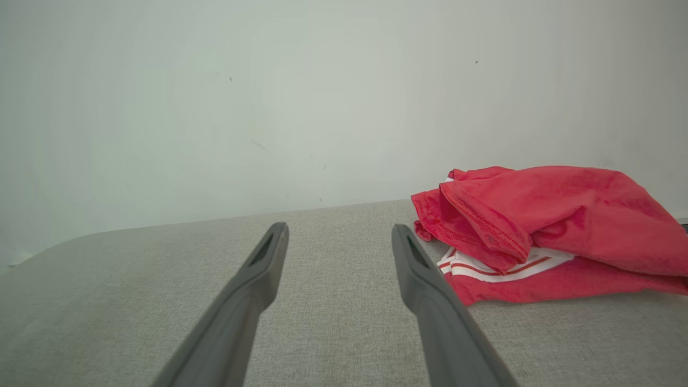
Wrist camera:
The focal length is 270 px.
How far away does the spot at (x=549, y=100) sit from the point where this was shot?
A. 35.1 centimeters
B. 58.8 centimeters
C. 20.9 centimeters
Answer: B. 58.8 centimeters
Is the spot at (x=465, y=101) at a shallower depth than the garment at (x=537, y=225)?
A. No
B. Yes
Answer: A. No
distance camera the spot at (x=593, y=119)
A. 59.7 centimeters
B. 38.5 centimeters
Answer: A. 59.7 centimeters
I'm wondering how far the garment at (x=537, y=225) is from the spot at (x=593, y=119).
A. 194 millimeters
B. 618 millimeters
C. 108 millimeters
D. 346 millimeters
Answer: B. 618 millimeters
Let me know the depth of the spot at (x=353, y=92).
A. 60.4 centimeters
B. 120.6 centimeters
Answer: A. 60.4 centimeters
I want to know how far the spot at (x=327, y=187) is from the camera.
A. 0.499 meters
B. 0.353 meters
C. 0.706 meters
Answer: C. 0.706 meters
